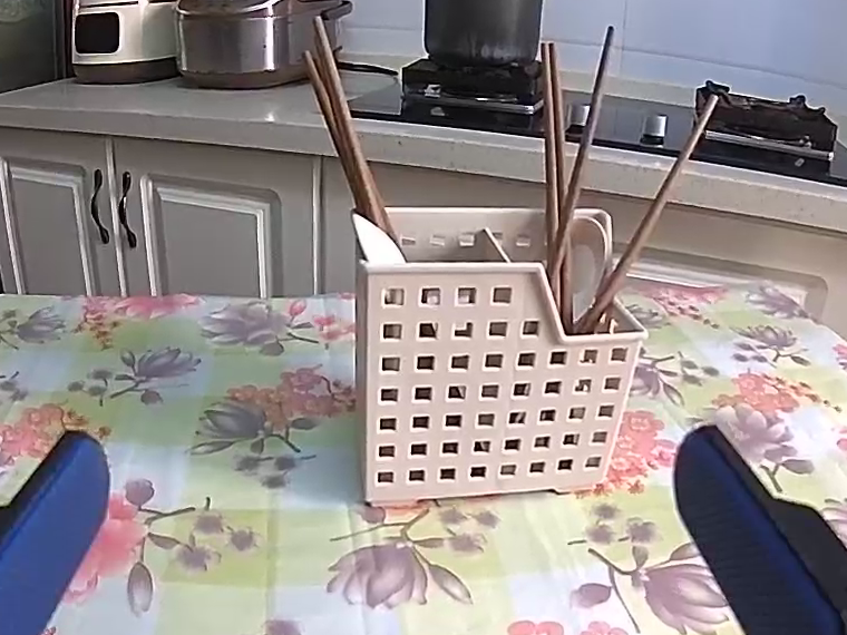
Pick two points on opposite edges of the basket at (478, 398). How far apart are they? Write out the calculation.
Actual size ≈ 16.1 cm
Edge pixels: (500, 208), (500, 491)
Size in the image = 491 − 208 = 283 px
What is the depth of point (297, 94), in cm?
112.1
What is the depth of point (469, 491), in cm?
36.5
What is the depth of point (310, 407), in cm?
45.5
